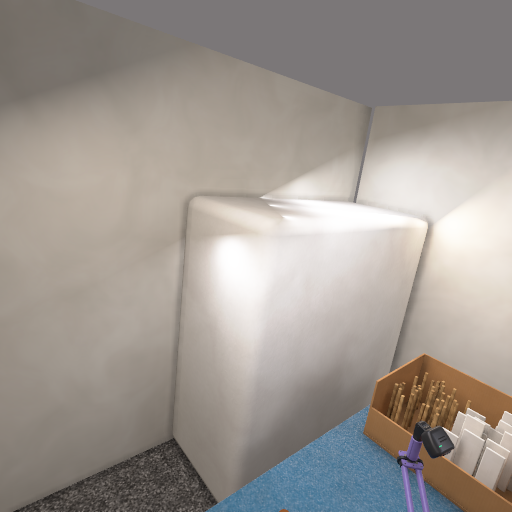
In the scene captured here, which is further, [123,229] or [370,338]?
[370,338]

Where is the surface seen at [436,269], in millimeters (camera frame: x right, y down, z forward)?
(1274, 95, 2380)

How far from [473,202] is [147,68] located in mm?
2069

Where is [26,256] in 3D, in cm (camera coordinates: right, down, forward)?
(-101.2, 0.2, 148.7)

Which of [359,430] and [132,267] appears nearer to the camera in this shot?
[359,430]

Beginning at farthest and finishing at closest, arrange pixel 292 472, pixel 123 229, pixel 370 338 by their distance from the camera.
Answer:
pixel 370 338 → pixel 123 229 → pixel 292 472

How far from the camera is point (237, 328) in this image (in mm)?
1620

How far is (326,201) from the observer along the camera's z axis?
100.68 inches

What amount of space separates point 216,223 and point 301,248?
448mm

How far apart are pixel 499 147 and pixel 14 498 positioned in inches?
132.35

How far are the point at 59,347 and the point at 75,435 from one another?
0.578 meters

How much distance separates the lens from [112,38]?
57.37 inches

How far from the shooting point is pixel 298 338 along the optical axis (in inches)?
68.62

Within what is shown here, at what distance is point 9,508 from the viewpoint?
176.4 centimetres

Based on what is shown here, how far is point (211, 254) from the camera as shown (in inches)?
68.77

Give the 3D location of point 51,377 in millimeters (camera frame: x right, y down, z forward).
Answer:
(-1036, 615, 1708)

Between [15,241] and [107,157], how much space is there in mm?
538

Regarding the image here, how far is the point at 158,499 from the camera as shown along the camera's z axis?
76.29 inches

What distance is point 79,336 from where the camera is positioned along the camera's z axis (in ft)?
5.702

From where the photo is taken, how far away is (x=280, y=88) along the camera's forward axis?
2089 millimetres

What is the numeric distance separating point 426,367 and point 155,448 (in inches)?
70.64

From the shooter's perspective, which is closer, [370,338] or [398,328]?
[370,338]

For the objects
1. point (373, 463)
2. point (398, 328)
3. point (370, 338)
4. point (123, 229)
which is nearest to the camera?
point (373, 463)
